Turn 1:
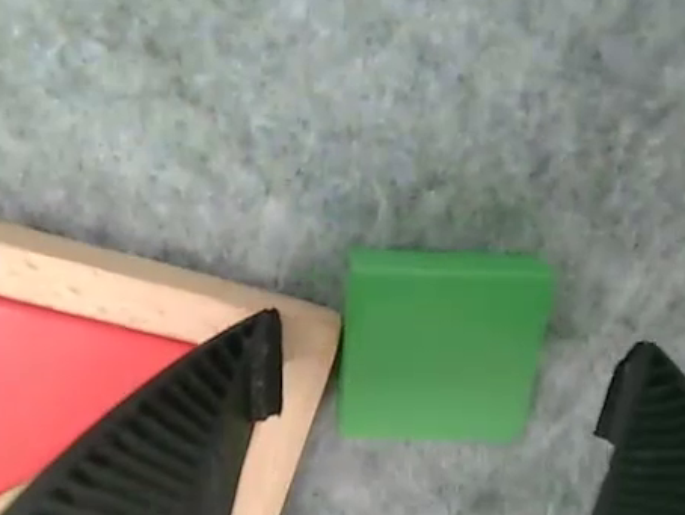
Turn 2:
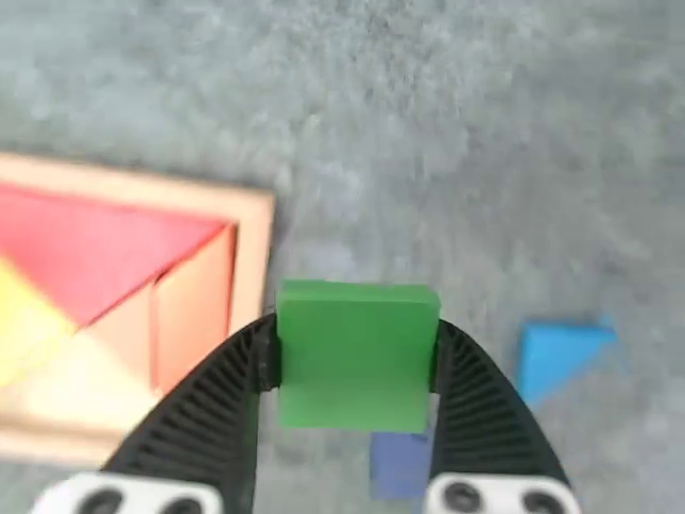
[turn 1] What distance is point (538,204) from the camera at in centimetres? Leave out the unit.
11.8
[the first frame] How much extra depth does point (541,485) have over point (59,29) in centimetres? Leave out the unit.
3.6
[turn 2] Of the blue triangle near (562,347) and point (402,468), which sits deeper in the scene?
point (402,468)
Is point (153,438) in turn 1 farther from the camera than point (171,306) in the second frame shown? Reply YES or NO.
NO.
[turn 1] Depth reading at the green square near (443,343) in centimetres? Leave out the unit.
12.4
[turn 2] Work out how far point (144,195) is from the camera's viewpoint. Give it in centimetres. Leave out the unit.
15.0
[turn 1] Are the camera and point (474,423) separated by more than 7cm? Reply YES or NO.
YES.
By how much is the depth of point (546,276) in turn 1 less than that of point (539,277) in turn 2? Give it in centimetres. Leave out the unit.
4.5
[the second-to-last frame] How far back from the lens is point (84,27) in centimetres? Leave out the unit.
10.5
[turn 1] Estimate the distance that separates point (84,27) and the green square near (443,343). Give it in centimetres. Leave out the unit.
8.0
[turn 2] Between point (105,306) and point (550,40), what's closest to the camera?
point (550,40)
